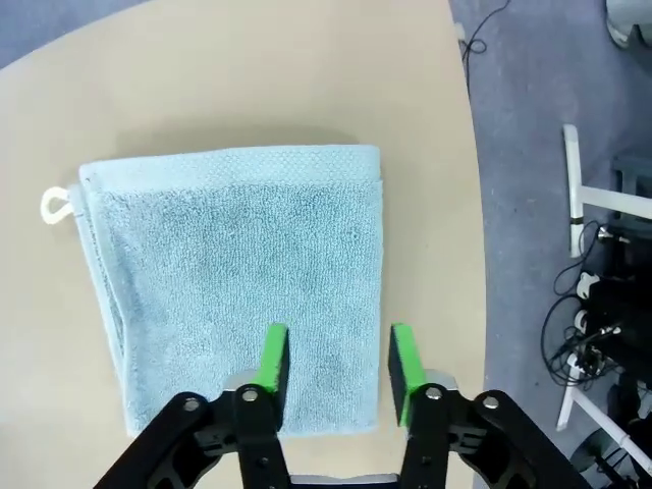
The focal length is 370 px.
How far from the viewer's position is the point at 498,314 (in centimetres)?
125.4

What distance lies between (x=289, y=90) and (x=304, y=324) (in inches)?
5.26

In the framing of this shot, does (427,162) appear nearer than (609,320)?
Yes

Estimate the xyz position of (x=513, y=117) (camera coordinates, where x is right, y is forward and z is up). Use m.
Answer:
(0.632, 1.090, 0.454)

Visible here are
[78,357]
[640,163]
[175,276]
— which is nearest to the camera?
[175,276]

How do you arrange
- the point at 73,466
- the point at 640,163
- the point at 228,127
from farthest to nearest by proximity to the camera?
1. the point at 640,163
2. the point at 73,466
3. the point at 228,127

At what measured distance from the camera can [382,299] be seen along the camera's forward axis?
233 millimetres

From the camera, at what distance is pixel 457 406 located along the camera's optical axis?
0.097m

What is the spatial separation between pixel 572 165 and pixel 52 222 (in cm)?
143.8

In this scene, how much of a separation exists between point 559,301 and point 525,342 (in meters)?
0.220

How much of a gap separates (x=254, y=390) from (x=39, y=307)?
216 millimetres

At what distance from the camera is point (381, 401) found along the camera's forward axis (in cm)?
24.9

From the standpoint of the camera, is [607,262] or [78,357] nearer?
[78,357]

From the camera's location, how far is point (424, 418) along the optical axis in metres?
0.091

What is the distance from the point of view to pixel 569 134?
1.088 meters

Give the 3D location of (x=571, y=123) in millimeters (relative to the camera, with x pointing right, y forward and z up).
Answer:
(904, 1108, 474)

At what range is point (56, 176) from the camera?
0.193m

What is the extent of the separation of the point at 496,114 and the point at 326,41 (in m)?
1.103

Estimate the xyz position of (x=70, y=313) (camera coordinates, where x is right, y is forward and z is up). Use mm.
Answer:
(-180, 213, -43)

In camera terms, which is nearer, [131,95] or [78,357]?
[131,95]

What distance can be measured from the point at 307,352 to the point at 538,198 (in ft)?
4.086

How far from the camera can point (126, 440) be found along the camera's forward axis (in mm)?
241

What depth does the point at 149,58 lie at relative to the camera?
0.184 metres
